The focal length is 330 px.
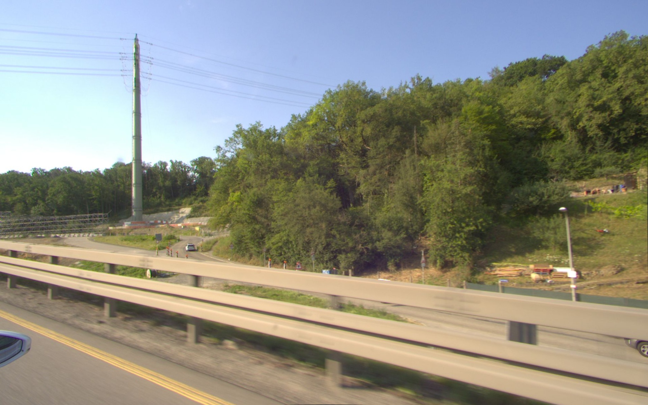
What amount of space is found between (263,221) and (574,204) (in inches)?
1601

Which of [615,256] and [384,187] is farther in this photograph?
[384,187]

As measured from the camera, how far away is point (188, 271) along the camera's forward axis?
144 ft

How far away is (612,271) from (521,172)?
79.5 ft

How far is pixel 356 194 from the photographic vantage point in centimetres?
5749

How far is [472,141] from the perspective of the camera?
41914 millimetres

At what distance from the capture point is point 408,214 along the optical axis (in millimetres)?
39403

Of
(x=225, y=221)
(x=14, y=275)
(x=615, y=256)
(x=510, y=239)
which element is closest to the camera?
(x=14, y=275)

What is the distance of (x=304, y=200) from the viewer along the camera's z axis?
4047cm

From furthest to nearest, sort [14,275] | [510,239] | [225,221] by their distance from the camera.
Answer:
[225,221] > [510,239] > [14,275]

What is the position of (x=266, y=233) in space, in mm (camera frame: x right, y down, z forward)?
(-8710, 3583, 49360)

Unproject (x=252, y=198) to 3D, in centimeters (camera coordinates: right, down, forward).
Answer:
(-1057, -149, 4911)

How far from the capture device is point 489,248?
37.2 metres

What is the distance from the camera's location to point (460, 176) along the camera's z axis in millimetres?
35602

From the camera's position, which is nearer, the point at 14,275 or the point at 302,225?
the point at 14,275

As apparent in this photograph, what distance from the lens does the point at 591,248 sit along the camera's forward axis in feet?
108

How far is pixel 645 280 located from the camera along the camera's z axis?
1076 inches

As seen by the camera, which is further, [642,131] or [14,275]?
[642,131]

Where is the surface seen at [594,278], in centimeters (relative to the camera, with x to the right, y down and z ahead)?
(2386, 590, 2923)

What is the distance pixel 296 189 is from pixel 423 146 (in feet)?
59.1

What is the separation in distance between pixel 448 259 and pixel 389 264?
21.7ft

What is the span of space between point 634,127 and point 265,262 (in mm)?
57108

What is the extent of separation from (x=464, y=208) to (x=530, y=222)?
11621 mm
